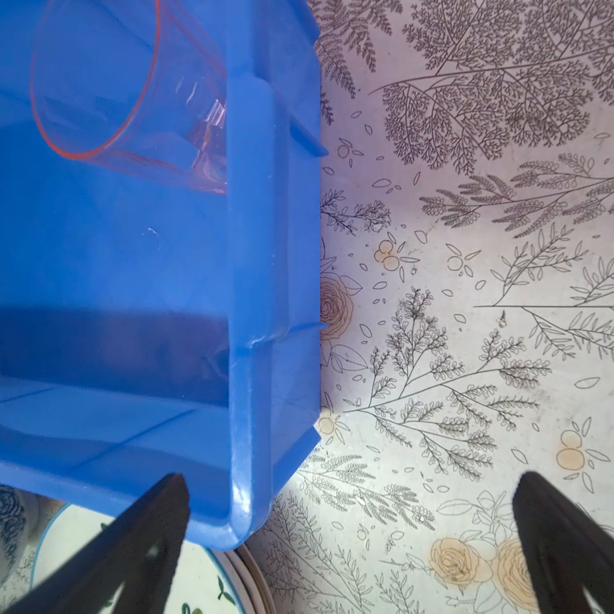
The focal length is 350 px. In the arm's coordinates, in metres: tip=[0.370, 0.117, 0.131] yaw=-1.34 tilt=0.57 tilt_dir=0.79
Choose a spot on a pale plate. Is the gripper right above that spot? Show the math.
Pale plate: at (205, 589)
Spot straight below the gripper: (412, 390)
Offset right in the image ≈ -0.132 m
Offset up in the image ≈ -0.125 m
Image right, in the arm's axes = (cos(yaw), sin(yaw)) = (cos(-1.34), sin(-1.34)) = (0.229, -0.973)
Image up, in the arm's axes = (-sin(yaw), cos(yaw)) = (0.973, 0.229)
Move = offset right × image right + offset up × image up = -0.132 × (0.229, -0.973) + (-0.125) × (0.973, 0.229) = (-0.152, 0.100) m
New position = tip + move = (0.370, 0.117) + (-0.152, 0.100) = (0.218, 0.217) m
Length of the move = √((-0.152)² + 0.100²) = 0.182 m
Lined up (within 0.02 m)? 0.182 ≥ 0.02, so no
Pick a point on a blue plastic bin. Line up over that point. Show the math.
Blue plastic bin: at (92, 310)
Spot straight below the gripper: (412, 390)
Offset right in the image ≈ -0.257 m
Offset up in the image ≈ 0.046 m
Image right, in the arm's axes = (cos(yaw), sin(yaw)) = (cos(-1.34), sin(-1.34)) = (0.229, -0.973)
Image up, in the arm's axes = (-sin(yaw), cos(yaw)) = (0.973, 0.229)
Move = offset right × image right + offset up × image up = -0.257 × (0.229, -0.973) + 0.046 × (0.973, 0.229) = (-0.014, 0.261) m
New position = tip + move = (0.370, 0.117) + (-0.014, 0.261) = (0.356, 0.378) m
Length of the move = √((-0.014)² + 0.261²) = 0.261 m
Lined up to begin with (within 0.02 m)? 0.261 ≥ 0.02, so no
